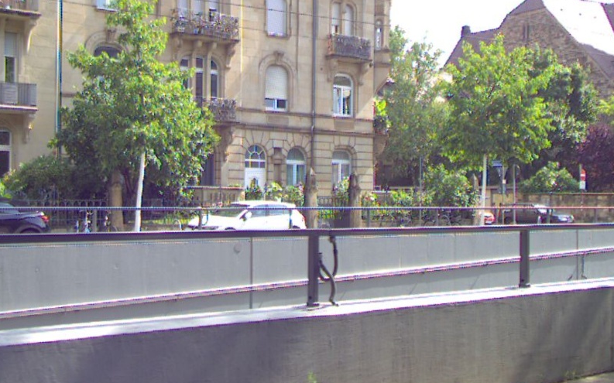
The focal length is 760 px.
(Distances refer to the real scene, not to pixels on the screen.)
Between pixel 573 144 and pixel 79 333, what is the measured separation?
1838 inches

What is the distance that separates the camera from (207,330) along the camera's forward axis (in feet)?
43.3

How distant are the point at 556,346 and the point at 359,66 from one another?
35.8 metres

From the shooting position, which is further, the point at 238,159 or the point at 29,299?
the point at 238,159

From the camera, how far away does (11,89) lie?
28.7 m

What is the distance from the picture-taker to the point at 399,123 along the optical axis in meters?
62.4

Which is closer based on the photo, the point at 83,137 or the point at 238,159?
the point at 83,137

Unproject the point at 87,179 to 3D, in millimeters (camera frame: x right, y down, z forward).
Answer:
(-7853, -410, 26527)

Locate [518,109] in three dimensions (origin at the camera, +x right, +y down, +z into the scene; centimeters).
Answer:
(822, -309, 3130)

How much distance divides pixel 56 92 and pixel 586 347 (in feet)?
92.2

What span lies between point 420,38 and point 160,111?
42.9 m

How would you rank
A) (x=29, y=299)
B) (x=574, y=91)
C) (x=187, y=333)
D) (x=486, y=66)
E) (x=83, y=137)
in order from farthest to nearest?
(x=574, y=91) > (x=486, y=66) > (x=83, y=137) > (x=187, y=333) > (x=29, y=299)

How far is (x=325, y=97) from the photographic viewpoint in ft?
130

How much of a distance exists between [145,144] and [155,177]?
400cm

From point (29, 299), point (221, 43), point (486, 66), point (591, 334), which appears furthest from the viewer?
point (221, 43)

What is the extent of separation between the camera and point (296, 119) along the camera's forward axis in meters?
38.8

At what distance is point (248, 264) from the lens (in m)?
13.7

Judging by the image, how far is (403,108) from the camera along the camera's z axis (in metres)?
61.9

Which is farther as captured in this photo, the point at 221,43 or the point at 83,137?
the point at 221,43

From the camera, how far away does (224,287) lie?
43.9 ft

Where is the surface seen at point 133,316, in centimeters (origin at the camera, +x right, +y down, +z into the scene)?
(-285, 197, 1226)

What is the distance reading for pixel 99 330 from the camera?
1188 centimetres

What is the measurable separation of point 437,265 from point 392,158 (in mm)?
51444
